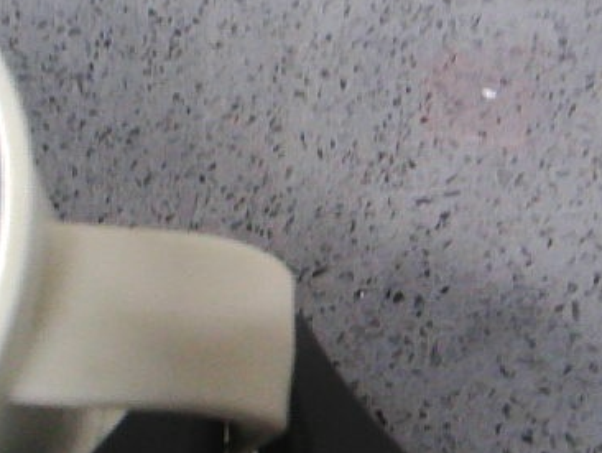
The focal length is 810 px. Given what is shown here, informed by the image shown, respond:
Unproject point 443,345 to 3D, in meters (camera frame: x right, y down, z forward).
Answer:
(0.033, 0.027, 0.194)

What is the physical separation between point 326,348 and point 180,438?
112 mm

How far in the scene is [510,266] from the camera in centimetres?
20.4

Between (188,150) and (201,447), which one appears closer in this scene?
(201,447)

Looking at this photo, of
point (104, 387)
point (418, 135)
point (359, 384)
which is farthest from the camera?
point (418, 135)

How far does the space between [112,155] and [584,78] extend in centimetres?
13.0

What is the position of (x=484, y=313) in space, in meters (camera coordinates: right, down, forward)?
(0.043, 0.020, 0.198)

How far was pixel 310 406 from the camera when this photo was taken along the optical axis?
88 millimetres

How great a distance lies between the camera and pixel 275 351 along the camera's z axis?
0.086 metres

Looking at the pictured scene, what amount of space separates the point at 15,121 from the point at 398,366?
0.420 feet

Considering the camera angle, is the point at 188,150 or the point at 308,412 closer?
the point at 308,412

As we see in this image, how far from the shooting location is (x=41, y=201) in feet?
0.269

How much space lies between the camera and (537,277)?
0.666 ft

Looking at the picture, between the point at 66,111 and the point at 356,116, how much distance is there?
76 millimetres

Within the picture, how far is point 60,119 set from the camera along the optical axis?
0.202 metres

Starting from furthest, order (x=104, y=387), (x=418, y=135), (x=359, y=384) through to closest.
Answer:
(x=418, y=135) > (x=359, y=384) > (x=104, y=387)

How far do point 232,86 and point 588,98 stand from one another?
3.78 inches

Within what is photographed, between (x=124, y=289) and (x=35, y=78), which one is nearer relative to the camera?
(x=124, y=289)

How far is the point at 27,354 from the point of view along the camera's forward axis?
78 millimetres

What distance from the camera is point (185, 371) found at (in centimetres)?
8.2

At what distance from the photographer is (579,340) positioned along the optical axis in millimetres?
198

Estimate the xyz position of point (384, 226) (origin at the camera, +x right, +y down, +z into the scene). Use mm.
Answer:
(21, 0, 204)
